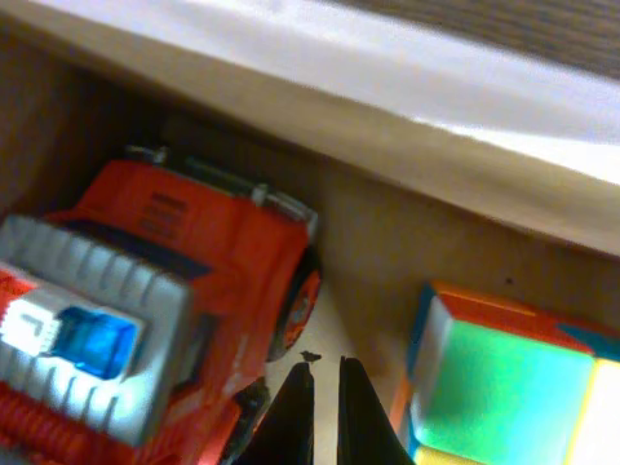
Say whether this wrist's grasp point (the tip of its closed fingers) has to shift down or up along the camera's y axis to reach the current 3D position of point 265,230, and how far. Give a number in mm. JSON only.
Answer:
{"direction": "up", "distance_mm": 35}

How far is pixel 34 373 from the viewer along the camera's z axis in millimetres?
70

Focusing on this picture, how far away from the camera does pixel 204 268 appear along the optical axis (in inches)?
3.30

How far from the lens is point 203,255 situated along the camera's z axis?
0.285 ft

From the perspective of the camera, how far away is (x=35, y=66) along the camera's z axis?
0.300 ft

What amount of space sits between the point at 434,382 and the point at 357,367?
1.9 centimetres

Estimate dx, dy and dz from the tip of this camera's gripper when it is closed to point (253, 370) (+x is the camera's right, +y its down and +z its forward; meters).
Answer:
(-0.014, -0.002, 0.004)

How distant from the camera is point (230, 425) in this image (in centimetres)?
10.3

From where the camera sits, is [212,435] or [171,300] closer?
[171,300]

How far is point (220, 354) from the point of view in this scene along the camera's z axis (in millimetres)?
87

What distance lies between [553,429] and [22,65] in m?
0.137

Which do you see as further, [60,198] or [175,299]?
[60,198]

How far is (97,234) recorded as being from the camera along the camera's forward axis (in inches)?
3.29

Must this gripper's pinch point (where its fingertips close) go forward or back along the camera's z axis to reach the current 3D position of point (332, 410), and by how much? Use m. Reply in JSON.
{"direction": "forward", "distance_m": 0.037}

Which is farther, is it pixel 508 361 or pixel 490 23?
pixel 490 23

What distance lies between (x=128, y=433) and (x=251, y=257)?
1.56 inches

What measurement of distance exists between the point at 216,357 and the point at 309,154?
0.066 m

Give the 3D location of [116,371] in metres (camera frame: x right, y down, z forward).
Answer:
(-0.031, 0.022, 0.067)

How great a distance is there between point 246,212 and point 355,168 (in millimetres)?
40

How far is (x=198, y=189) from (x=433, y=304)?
66 millimetres

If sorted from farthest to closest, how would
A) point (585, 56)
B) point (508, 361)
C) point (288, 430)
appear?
point (585, 56)
point (508, 361)
point (288, 430)

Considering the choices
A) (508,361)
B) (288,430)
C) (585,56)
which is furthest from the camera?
(585,56)

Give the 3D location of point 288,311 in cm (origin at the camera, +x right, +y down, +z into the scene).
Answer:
(-0.5, 1.9, 10.1)

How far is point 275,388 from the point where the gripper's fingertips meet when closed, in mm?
44

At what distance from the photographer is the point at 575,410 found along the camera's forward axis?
0.087m

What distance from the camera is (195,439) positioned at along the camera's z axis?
9.1 centimetres

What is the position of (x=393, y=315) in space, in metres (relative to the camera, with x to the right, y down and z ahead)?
(0.026, 0.026, 0.129)
